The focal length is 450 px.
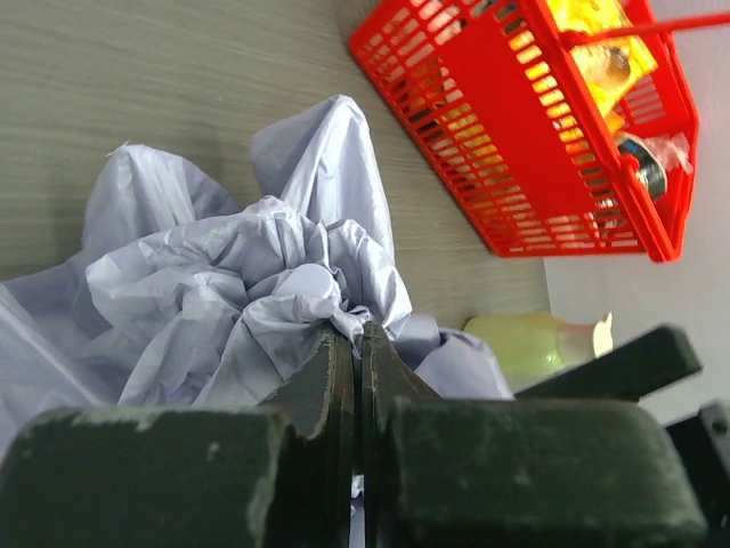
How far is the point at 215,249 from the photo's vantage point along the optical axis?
0.624 feet

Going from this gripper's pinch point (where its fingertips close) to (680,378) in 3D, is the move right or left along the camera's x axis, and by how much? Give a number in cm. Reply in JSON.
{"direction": "right", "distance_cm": 13.0}

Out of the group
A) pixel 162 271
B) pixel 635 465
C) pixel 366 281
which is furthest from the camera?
pixel 162 271

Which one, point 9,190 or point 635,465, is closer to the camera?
point 635,465

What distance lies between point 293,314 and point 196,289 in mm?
49

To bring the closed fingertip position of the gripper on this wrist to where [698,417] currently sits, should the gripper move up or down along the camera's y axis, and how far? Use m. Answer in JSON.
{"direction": "down", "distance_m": 0.041}

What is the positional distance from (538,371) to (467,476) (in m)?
0.55

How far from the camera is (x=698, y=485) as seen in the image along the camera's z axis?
0.606 ft

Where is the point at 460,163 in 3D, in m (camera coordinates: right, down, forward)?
(0.122, -0.147, 0.583)

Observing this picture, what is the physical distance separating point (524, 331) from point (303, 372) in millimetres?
499

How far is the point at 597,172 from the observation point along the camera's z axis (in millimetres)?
483

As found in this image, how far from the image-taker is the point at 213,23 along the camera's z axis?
43.6 cm

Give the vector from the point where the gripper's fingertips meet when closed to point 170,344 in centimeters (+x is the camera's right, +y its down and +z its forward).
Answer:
(-7.4, 0.9, 2.7)

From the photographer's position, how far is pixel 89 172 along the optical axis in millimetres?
351

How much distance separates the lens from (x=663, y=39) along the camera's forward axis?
60.2cm

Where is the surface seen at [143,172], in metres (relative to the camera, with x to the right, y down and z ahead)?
(-0.120, -0.056, 0.239)

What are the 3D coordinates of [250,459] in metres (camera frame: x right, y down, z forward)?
(-0.009, 0.014, 0.033)

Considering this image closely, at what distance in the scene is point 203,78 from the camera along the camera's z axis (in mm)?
422

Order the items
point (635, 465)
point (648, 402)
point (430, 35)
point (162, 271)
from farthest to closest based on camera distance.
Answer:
1. point (648, 402)
2. point (430, 35)
3. point (162, 271)
4. point (635, 465)

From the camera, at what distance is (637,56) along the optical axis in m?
0.55

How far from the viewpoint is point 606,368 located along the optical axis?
0.652 ft

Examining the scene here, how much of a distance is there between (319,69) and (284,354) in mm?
450

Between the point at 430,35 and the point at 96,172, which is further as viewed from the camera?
the point at 430,35

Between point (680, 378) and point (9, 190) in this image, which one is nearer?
point (680, 378)

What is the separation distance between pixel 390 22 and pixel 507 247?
0.34 m

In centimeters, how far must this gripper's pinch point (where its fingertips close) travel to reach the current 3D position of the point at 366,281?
2.7

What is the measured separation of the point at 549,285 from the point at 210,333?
0.76m
